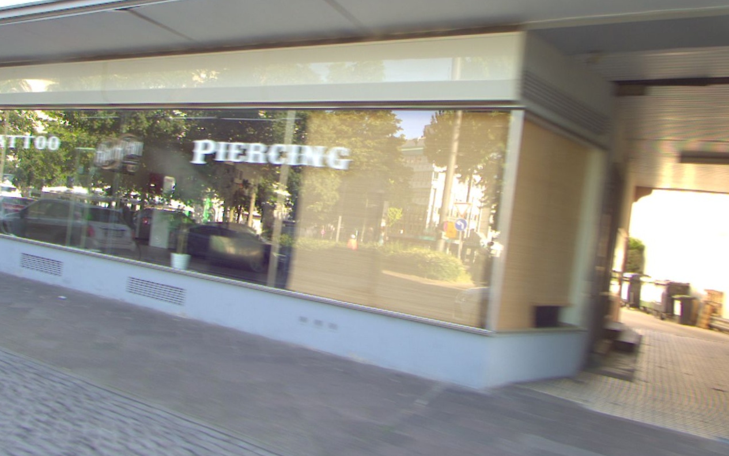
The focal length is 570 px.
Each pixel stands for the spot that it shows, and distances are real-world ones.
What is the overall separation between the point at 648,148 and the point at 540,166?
5.40m

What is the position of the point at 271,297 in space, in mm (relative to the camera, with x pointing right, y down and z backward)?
(-1162, 827, -6938)

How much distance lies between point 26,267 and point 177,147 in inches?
393

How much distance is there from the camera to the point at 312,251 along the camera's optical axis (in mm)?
6896

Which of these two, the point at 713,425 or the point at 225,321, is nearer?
the point at 713,425

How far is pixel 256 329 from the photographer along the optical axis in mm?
6999

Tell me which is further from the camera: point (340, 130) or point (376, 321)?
point (340, 130)

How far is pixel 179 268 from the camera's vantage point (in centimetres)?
810

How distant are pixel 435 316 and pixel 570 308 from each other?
222 cm

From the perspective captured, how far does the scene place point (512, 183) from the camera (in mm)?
5872

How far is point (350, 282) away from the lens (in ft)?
21.5

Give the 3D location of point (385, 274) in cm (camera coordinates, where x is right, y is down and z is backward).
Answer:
(23, 49, -632)

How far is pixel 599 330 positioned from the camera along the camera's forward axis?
8.56m

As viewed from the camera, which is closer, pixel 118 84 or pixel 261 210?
pixel 118 84

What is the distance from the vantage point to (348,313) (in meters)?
6.46

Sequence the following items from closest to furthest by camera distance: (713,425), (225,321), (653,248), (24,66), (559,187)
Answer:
(713,425)
(559,187)
(225,321)
(24,66)
(653,248)

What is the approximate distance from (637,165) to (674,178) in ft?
6.01

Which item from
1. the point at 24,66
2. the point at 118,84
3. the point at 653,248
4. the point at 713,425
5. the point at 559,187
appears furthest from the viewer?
the point at 653,248

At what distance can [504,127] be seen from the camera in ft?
19.7

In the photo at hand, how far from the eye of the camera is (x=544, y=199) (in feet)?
21.4

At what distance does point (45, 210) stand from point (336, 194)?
38.2 feet

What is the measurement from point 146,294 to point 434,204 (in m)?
4.39

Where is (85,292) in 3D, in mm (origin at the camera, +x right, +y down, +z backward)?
(-4319, 958, -8409)
